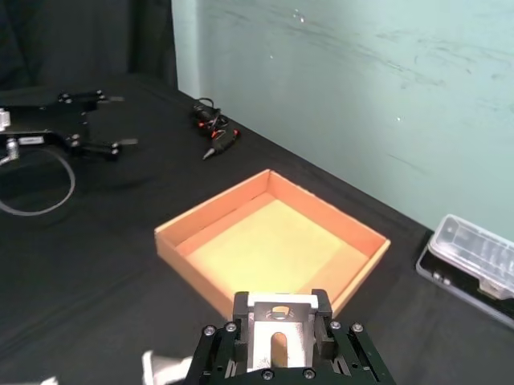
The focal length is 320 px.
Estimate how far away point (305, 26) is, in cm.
78.7
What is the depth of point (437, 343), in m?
0.331
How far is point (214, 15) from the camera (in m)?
0.990
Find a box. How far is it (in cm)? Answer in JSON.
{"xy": [265, 236], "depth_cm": 42.1}
